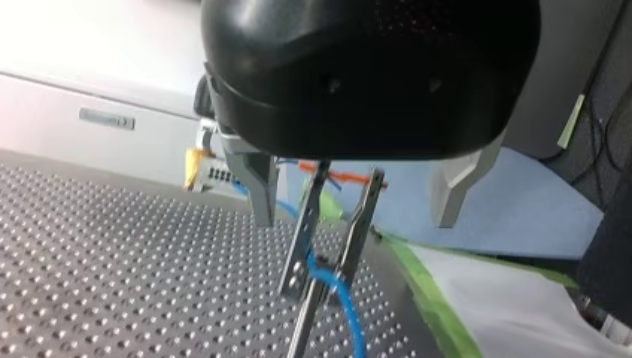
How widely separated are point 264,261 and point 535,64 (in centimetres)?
94.2

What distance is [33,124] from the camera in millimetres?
1004

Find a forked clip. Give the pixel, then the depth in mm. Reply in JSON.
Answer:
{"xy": [304, 228], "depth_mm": 194}

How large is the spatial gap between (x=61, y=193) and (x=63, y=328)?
0.261 meters

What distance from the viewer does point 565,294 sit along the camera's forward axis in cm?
69.2

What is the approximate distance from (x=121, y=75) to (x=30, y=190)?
0.756m

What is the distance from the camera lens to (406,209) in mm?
832

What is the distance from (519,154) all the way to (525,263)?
1.587 feet

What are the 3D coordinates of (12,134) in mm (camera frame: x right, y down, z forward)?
(-682, -128, 1002)

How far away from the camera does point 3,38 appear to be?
1.082 metres

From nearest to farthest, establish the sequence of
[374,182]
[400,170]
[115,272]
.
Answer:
[374,182]
[115,272]
[400,170]

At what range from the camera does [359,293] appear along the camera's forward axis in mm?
467

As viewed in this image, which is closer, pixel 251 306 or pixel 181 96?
pixel 251 306

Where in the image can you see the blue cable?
[336, 287]

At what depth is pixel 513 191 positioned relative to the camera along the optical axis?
97.2cm

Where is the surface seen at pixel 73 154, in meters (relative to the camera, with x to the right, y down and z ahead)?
(-0.563, -0.088, 1.036)

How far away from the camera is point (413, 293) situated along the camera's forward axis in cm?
50.5

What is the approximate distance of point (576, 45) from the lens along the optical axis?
106.0 centimetres

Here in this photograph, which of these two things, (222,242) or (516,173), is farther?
(516,173)
